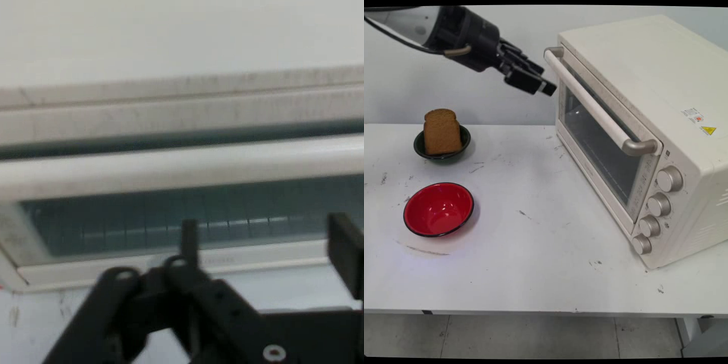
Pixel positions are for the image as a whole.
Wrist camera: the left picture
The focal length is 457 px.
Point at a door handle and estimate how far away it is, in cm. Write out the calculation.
Location: (193, 169)
Edge pixels: (192, 150), (194, 186)
Size in the image = √((194 - 192)² + (186 - 150)²) = 36 px
Physical size ≈ 2.2 cm
Distance from the camera = focal length × physical size / size in the image = 457 × 2.2 / 36 = 27.9 cm
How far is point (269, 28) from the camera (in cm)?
29.7
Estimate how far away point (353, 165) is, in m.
0.277
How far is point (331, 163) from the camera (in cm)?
27.5
